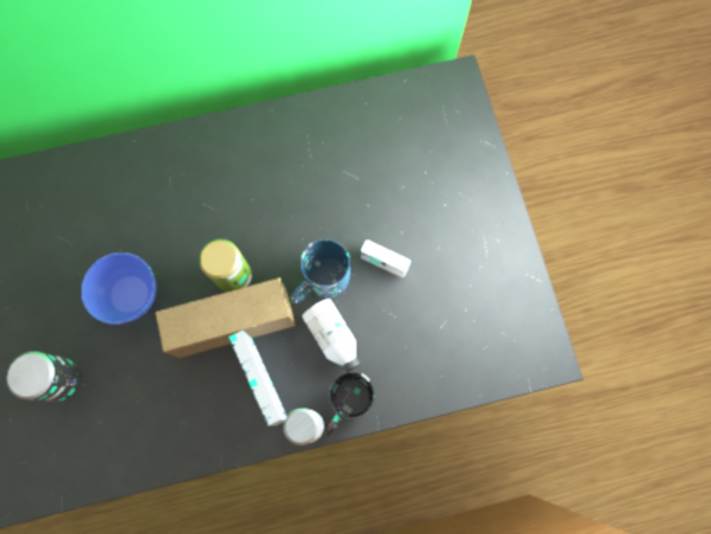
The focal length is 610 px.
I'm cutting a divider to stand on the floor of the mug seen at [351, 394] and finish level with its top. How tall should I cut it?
83 millimetres
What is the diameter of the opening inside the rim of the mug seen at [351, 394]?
71 millimetres
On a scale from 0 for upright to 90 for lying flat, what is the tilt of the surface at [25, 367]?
90°
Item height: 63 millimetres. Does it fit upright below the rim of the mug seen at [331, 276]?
yes
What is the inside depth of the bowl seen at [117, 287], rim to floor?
56 millimetres
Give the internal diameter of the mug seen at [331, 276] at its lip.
79 millimetres
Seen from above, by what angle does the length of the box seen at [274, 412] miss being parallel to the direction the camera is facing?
25°
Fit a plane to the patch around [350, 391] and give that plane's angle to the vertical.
90°
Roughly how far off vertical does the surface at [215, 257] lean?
90°
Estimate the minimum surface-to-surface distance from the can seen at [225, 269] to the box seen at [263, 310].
18 millimetres
